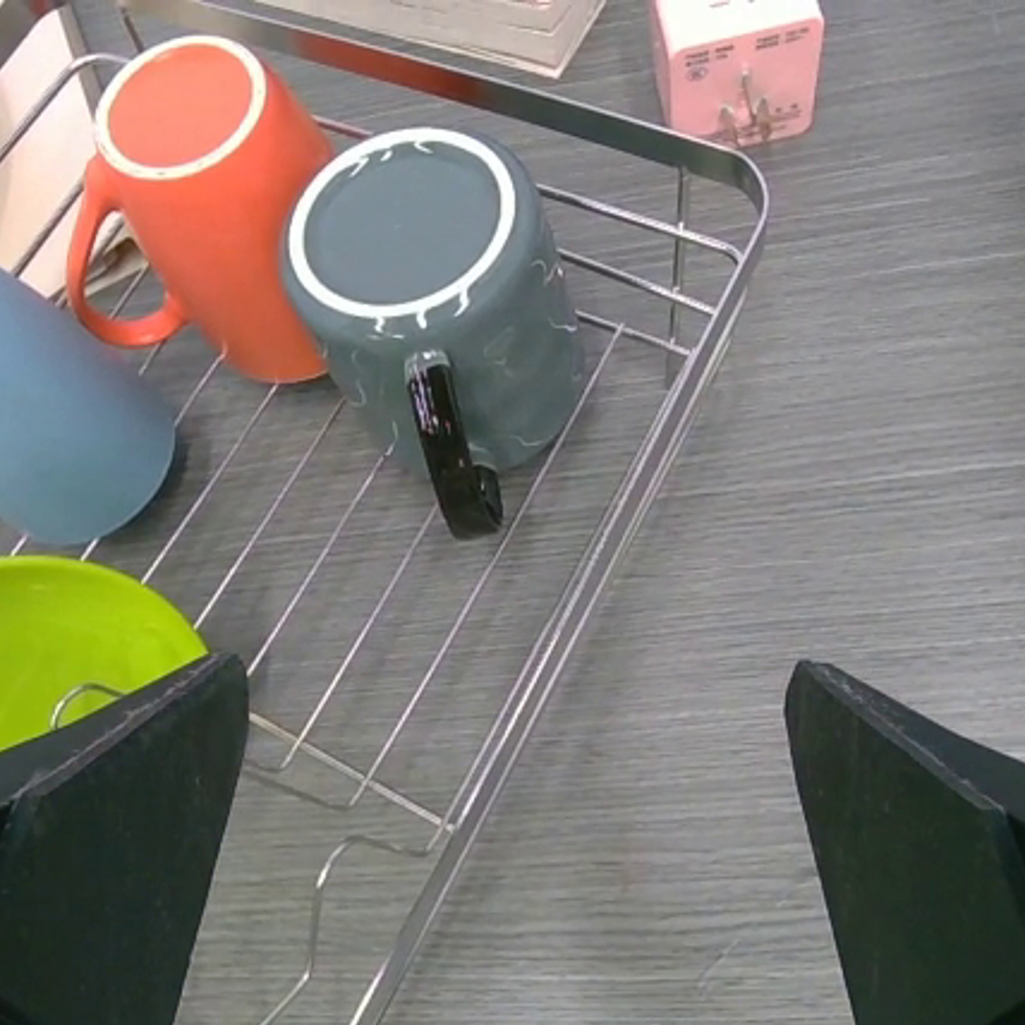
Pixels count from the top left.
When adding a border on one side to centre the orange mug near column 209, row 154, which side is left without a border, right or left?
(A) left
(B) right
(B) right
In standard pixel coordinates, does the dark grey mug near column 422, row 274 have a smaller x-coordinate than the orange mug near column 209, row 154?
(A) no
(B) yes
(A) no
